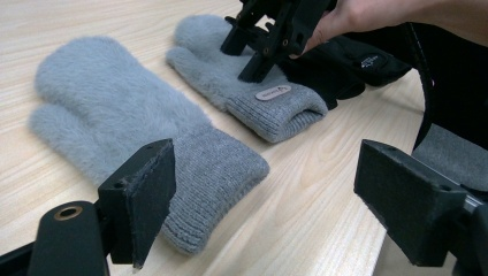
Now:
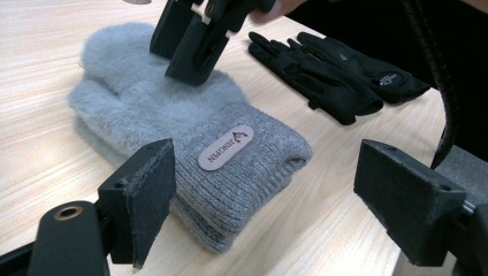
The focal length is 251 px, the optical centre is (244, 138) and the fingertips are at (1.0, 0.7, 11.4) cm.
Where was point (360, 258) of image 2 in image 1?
[344, 247]
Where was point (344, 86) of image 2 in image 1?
[325, 70]
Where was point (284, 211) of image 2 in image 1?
[264, 203]
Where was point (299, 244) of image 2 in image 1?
[280, 238]
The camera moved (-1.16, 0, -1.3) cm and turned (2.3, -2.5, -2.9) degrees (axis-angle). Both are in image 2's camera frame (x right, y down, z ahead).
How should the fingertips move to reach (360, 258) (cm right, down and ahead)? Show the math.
Match in image 1: (344, 247)
Lens distortion: small
With the camera's turn undone = (344, 247) rotated by (-2.3, 2.5, 2.9) degrees = (353, 267)
Parallax in y = 267 − 258 = 9 px, too small to triangulate
Estimated depth ≈ 18.0 cm
Right of the camera ≈ 8.5 cm
Down from the camera ≈ 8.7 cm
From the fingertips = (right, down, depth) − fingertips = (8.5, 8.7, 18.0) − (1.0, 0.7, 11.4) = (7.5, 8.0, 6.6) cm
Is that point where the fingertips would close? no
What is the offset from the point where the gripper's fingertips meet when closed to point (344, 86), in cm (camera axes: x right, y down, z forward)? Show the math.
Match in image 1: (325, 70)
Lens distortion: small
With the camera's turn undone = (325, 70) rotated by (-2.3, 2.5, 2.9) degrees = (340, 84)
Parallax in x = 340 − 344 = -4 px, too small to triangulate
Estimated depth ≈ 32.9 cm
Right of the camera ≈ 13.3 cm
Down from the camera ≈ -6.8 cm
From the fingertips = (right, down, depth) − fingertips = (13.3, -6.8, 32.9) − (1.0, 0.7, 11.4) = (12.3, -7.5, 21.5) cm
Is that point where the fingertips would close? no
